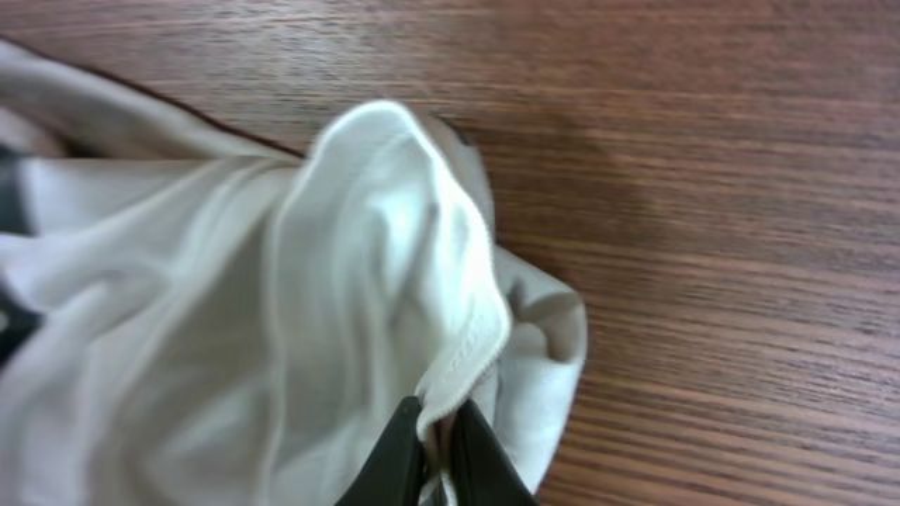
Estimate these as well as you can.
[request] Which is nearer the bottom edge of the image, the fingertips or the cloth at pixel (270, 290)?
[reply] the fingertips
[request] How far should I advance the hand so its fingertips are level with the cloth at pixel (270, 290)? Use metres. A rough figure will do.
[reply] 0.04 m
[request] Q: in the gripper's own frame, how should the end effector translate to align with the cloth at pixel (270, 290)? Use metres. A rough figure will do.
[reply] 0.05 m to the left and 0.01 m up
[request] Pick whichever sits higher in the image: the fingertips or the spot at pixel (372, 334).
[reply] the spot at pixel (372, 334)
